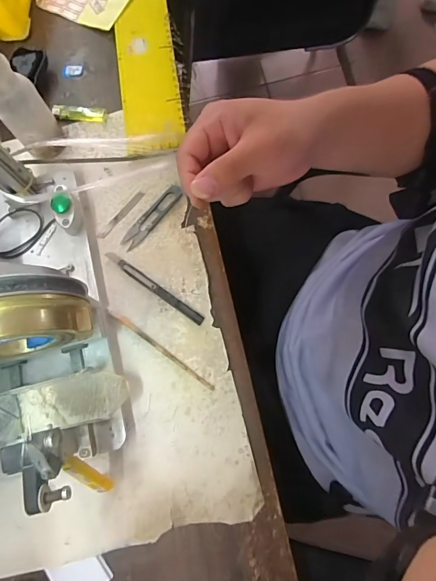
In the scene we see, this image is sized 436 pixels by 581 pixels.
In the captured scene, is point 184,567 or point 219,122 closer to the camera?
point 219,122

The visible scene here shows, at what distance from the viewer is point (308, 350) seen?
452mm

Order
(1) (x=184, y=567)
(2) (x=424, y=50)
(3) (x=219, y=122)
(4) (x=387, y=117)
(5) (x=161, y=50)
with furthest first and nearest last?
(2) (x=424, y=50), (5) (x=161, y=50), (1) (x=184, y=567), (4) (x=387, y=117), (3) (x=219, y=122)

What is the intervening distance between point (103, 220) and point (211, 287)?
169mm

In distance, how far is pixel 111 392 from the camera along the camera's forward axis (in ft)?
1.314

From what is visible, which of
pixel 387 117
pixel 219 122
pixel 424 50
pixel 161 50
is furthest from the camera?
pixel 424 50

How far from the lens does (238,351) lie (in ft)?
1.427

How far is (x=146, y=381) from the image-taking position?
16.79 inches

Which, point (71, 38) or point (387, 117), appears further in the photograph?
point (71, 38)

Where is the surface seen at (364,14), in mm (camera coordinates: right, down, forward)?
(325, -619, 848)

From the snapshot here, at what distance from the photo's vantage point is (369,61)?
1281 millimetres

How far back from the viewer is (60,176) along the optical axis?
1.532 ft

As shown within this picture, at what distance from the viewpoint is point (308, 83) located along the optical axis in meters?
1.318

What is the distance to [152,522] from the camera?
394 millimetres

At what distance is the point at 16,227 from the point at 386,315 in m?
0.430

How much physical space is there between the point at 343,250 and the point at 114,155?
333mm

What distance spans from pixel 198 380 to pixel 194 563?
0.582 feet

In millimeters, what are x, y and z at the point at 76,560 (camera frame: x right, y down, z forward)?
(-147, 278, 384)

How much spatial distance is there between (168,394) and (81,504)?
14.5cm

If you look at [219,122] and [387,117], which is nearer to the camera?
[219,122]

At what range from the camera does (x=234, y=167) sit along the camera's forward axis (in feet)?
0.915

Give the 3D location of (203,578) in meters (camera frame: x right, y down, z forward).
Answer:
(-0.016, 0.286, 0.381)

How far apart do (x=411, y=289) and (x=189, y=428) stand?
265 mm
